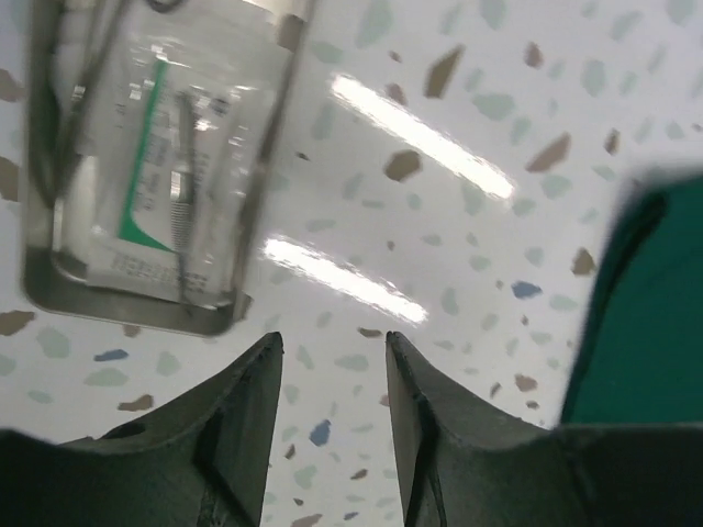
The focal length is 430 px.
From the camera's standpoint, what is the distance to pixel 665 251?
0.256 metres

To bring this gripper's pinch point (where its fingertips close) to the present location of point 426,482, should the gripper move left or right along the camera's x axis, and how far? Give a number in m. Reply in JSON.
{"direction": "right", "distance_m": 0.020}

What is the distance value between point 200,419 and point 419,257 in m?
0.167

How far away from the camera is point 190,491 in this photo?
0.062 meters

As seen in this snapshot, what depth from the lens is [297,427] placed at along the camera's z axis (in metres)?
0.262

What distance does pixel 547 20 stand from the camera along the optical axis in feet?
0.635

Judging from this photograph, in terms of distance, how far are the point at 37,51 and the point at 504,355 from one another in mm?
273

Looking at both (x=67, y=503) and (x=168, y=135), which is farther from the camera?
(x=168, y=135)

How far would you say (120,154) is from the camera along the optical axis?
0.170 meters

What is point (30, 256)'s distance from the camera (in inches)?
6.81

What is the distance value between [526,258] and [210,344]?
0.597 feet

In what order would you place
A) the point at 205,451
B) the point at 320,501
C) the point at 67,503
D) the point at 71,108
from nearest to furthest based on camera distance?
the point at 67,503 → the point at 205,451 → the point at 71,108 → the point at 320,501

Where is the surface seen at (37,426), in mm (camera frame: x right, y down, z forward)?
(-173, 86, 229)

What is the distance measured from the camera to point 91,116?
0.165m

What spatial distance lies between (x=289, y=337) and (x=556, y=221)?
162 millimetres

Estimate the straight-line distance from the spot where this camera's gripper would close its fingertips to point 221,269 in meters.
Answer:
0.086

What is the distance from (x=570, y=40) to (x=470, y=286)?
0.131 m

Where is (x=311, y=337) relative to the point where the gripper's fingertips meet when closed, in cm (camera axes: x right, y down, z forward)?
(-1.8, 1.5, 9.0)

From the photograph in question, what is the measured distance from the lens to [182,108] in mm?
162

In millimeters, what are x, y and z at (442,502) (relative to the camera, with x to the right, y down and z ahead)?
(13, 35, 64)

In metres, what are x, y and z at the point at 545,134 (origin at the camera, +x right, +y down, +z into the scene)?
(0.095, -0.067, 0.216)

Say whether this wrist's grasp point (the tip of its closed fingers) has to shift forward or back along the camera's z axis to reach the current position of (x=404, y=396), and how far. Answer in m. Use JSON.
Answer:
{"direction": "back", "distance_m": 0.048}

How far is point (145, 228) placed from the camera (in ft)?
0.609

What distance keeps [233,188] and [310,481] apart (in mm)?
203

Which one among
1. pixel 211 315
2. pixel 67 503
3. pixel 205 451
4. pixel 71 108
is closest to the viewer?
pixel 67 503

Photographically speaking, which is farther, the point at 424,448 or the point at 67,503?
the point at 424,448

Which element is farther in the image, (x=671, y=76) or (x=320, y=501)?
(x=320, y=501)
